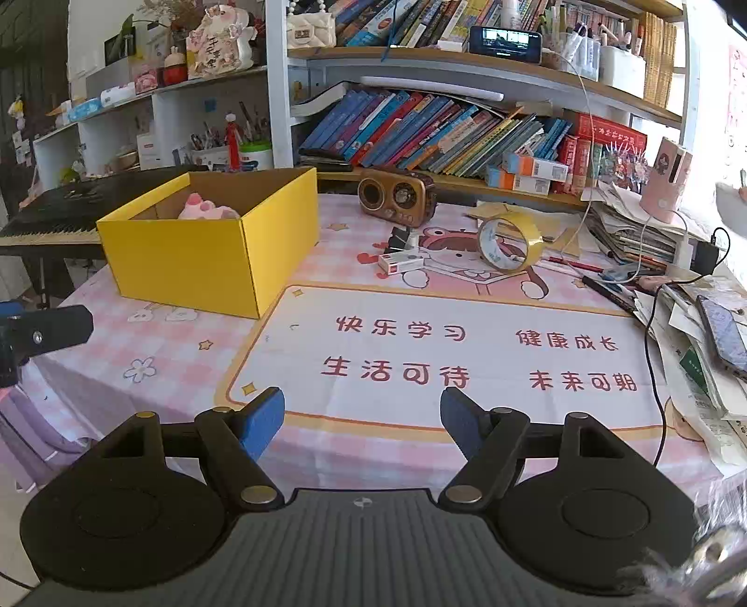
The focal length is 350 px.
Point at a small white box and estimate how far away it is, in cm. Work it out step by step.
Position in the image: (400, 262)
Opposite edges: (379, 265), (423, 258)
Size in the image = sqrt((423 - 379)^2 + (265 - 258)^2) = 45 px
Physical size ≈ 6.2 cm
Distance = focal length * physical size / size in the image = 350 * 6.2 / 45 = 48.2 cm
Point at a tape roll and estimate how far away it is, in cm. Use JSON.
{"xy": [509, 239], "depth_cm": 56.5}
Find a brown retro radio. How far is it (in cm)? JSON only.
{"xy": [392, 194], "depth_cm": 57.8}
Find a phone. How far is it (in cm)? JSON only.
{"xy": [517, 45], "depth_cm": 49.7}
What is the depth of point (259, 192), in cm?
51.2
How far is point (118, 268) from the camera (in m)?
0.386
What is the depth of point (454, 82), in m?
0.688
